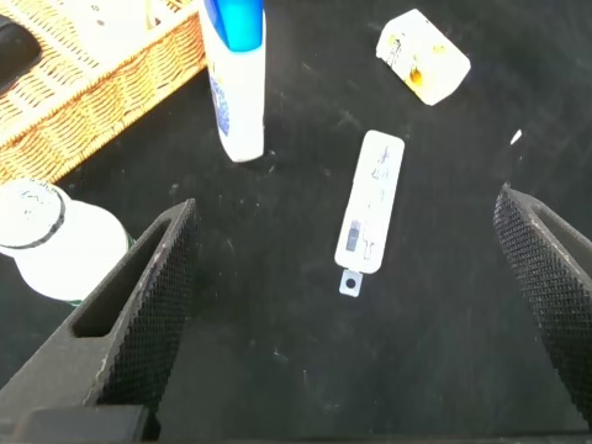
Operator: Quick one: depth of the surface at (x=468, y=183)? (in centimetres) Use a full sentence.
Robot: The camera sees the surface at (x=468, y=183) at a depth of 34.8 centimeters.
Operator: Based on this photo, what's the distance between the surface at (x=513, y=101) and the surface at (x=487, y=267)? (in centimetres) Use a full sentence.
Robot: The surface at (x=513, y=101) and the surface at (x=487, y=267) sit about 18.6 centimeters from each other.
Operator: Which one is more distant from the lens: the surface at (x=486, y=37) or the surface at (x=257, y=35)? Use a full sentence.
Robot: Measured from the camera, the farther of the surface at (x=486, y=37) and the surface at (x=257, y=35) is the surface at (x=486, y=37).
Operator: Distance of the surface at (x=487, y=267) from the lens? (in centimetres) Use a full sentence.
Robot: The estimated depth of the surface at (x=487, y=267) from the camera is 31.9 centimeters.
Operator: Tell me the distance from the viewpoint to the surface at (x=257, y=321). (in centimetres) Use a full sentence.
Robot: Measured from the camera, the surface at (x=257, y=321) is 29.0 centimeters away.
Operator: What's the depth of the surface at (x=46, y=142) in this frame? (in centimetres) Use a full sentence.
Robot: The surface at (x=46, y=142) appears at a camera distance of 29.0 centimeters.
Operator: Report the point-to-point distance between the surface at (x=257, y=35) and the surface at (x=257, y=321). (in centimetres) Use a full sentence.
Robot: The straight-line distance between the surface at (x=257, y=35) and the surface at (x=257, y=321) is 18.8 centimeters.
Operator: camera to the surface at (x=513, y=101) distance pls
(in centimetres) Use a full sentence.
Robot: Along the camera's viewing axis, the surface at (x=513, y=101) is 39.2 centimeters out.
